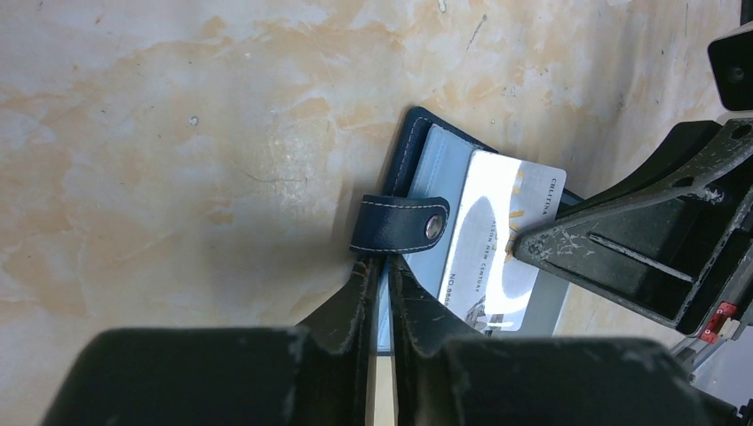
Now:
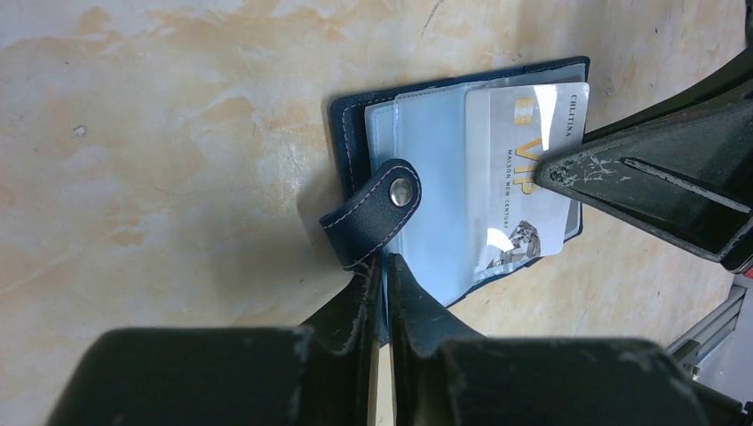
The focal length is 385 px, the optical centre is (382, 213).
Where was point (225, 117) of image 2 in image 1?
[307, 115]
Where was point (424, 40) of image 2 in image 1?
[469, 54]
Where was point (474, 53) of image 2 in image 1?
[509, 67]
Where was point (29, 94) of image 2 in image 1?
[159, 88]
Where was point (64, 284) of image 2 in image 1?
[168, 256]
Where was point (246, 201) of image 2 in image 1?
[317, 190]
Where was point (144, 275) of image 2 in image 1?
[231, 252]
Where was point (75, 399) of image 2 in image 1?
on the gripper
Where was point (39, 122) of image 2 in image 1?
[164, 112]
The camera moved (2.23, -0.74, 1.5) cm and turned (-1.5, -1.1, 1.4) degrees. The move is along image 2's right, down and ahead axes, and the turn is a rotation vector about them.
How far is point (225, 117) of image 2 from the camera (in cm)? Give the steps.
Match in image 1: (307, 115)
Lens distortion: small
With the camera's turn undone = (307, 115) rotated by (1.5, 1.1, -1.4) degrees = (312, 106)
Shift in x = 312 - 225 = 87 px
Pixels from centre = 312 - 382 = -70 px
Depth = (focal length * move right - pixels from centre * move ahead) / shift = (385 * 2.23 - (-70) * 1.5) / 87 = (858.55 - (-105)) / 87 = 963.55 / 87 = 11.1 cm
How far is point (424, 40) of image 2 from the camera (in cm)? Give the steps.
Match in image 1: (469, 54)
Lens distortion: small
With the camera's turn undone = (469, 54) rotated by (1.5, 1.1, -1.4) degrees = (474, 39)
Shift in x = 474 - 424 = 50 px
Pixels from centre = 474 - 382 = 92 px
Depth = (focal length * move right - pixels from centre * move ahead) / shift = (385 * 2.23 - 92 * 1.5) / 50 = (858.55 - 138) / 50 = 720.55 / 50 = 14.4 cm
